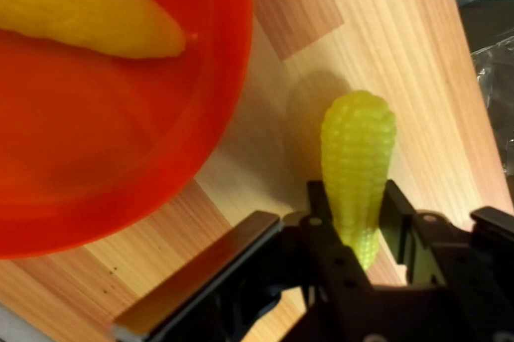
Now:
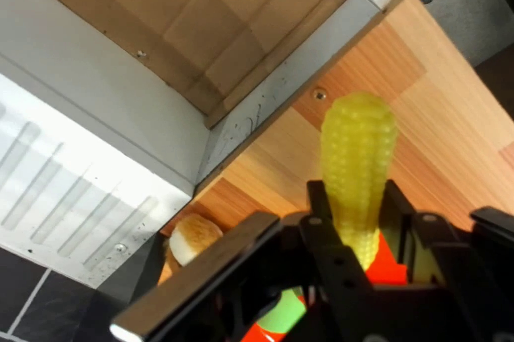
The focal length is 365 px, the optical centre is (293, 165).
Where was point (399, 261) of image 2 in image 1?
on the gripper
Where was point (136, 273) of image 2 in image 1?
out of view
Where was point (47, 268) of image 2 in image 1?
out of view
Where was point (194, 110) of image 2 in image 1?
out of view
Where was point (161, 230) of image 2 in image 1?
out of view
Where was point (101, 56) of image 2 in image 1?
out of view
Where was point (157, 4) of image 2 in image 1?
out of view
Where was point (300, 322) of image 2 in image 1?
on the gripper
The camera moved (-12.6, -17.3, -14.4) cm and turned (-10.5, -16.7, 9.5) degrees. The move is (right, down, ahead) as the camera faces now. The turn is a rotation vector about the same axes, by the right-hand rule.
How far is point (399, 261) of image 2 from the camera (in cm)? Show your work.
Match in image 1: it moves with the camera, so can't triangulate
Depth by eye: about 14.3 cm
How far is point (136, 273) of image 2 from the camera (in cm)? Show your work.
Match in image 1: out of view, so can't triangulate
Depth by eye: about 22.0 cm
